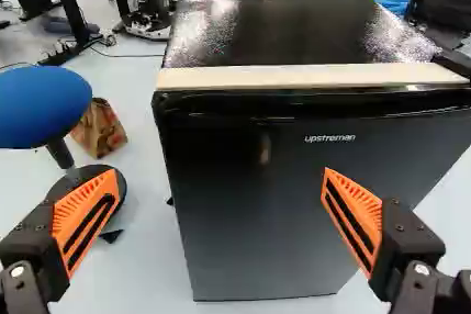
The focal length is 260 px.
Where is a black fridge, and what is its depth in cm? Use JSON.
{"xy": [278, 90], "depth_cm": 32.9}
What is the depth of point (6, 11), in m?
2.873
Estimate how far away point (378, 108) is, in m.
0.331
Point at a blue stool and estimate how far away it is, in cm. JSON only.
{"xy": [24, 108], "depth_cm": 62.0}
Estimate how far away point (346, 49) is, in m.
0.407
